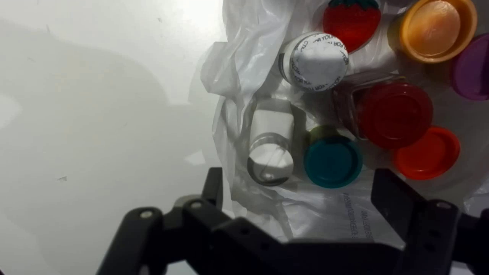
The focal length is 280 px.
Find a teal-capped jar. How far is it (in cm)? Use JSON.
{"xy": [333, 162], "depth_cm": 25.5}
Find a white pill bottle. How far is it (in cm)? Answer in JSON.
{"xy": [319, 63], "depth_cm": 19.7}
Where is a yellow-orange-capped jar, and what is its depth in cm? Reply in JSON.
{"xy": [433, 30], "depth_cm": 21.2}
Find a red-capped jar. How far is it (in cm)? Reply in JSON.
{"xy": [396, 115], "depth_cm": 18.0}
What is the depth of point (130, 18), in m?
0.279
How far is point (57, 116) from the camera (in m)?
0.322
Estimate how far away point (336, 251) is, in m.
0.091
